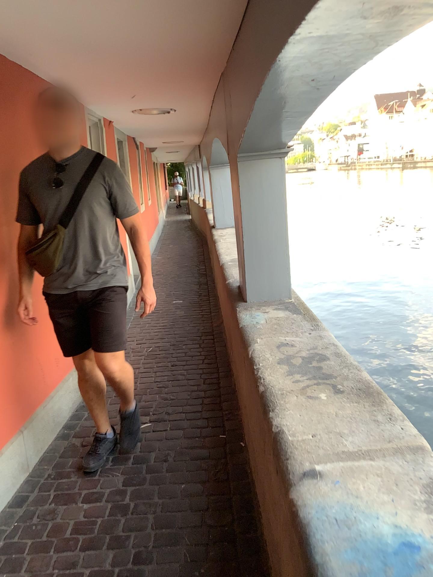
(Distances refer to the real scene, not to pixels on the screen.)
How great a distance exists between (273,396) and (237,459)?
0.82 meters

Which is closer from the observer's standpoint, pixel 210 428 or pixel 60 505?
pixel 60 505

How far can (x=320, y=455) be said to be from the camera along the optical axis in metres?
1.31

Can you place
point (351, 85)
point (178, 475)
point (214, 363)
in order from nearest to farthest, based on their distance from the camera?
point (351, 85) → point (178, 475) → point (214, 363)

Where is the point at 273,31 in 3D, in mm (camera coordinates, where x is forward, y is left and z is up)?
(1240, -143, 658)

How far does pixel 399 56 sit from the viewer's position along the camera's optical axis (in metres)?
1.25

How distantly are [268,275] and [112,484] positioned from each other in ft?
4.53

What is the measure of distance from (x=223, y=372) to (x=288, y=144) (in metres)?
1.60

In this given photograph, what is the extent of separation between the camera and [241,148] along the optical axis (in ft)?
8.48

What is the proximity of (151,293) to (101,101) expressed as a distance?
207 cm

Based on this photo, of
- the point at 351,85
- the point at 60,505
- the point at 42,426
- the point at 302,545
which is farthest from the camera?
the point at 42,426

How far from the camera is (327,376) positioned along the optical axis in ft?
5.91

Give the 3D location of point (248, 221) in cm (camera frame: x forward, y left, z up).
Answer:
(276, -18, 38)

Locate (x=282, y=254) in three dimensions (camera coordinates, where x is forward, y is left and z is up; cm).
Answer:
(280, -38, 19)

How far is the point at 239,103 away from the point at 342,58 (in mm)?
919

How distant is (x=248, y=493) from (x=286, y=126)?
1.62 m

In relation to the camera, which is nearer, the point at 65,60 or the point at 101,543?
the point at 101,543

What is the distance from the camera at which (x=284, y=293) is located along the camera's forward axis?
285 cm

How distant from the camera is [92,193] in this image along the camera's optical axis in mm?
2105

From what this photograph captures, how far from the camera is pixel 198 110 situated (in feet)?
13.5

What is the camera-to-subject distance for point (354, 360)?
1979mm

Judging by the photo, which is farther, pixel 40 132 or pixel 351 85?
pixel 40 132

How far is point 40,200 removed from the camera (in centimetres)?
213
